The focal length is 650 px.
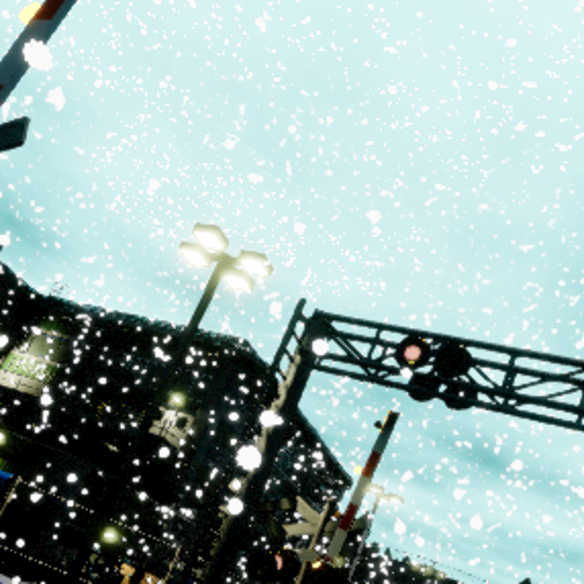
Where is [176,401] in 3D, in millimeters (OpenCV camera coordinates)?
(-6322, 6170, 34855)

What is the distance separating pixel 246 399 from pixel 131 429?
803 cm

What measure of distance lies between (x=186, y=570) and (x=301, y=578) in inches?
99.3

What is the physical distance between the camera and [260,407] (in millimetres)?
13783

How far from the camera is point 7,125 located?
4.91 metres

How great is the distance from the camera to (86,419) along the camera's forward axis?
3216cm

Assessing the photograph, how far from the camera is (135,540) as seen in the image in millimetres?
29594

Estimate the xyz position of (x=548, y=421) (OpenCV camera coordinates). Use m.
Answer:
(4.93, 2.59, 12.53)

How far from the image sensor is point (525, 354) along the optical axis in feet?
41.4

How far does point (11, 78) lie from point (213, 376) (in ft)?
101

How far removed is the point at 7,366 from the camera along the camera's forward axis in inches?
1597

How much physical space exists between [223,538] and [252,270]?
259 inches

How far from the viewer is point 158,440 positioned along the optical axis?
30.2 metres

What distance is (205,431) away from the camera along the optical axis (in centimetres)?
3334

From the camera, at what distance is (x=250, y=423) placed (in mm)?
13614

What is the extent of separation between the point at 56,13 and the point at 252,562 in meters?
11.0

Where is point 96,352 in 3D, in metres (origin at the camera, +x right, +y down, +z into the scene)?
(-11.86, 3.92, 39.07)
